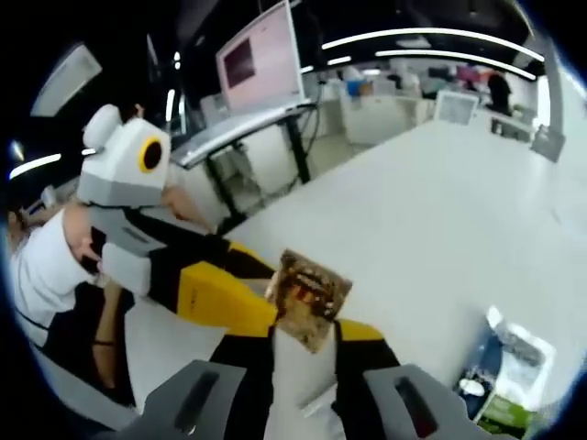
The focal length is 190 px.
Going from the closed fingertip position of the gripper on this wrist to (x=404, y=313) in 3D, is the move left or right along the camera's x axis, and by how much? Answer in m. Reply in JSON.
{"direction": "right", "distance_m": 0.067}

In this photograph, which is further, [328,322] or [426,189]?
[426,189]

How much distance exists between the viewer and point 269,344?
78mm

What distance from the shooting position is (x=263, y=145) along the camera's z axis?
56.13 inches

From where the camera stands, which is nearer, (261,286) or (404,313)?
(404,313)

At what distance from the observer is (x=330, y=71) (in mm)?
3005

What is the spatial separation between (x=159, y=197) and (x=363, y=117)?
2583mm

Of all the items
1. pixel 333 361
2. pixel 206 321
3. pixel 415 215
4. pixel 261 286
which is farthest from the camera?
pixel 415 215

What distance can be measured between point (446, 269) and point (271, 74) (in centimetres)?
44.2

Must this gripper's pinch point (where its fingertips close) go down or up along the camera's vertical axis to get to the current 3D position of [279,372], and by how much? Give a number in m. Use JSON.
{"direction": "down", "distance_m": 0.052}

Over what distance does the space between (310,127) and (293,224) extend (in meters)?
3.230

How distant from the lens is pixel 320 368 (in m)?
0.113

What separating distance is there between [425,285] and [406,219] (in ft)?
0.304

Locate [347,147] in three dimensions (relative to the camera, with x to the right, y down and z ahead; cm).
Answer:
(56.3, -111.0, 243.7)

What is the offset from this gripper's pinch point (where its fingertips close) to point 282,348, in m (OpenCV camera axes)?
(-0.029, 0.038, 0.003)

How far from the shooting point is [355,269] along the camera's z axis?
0.577 ft

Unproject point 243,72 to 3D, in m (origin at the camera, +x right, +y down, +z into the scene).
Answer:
(-0.155, -0.391, 0.352)

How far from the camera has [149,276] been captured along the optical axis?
0.069 m

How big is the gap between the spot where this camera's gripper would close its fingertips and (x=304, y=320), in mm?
16

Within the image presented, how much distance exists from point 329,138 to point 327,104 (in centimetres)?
58.1

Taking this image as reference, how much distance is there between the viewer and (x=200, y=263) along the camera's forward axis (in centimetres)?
8.5

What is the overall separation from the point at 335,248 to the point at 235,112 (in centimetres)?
51.4

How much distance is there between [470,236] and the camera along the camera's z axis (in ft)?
0.534

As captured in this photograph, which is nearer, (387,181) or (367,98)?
(387,181)

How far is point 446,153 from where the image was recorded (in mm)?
335

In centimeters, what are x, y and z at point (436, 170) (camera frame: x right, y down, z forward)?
(23.5, -10.4, 28.2)

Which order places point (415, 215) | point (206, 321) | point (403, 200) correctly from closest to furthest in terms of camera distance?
point (206, 321) → point (415, 215) → point (403, 200)
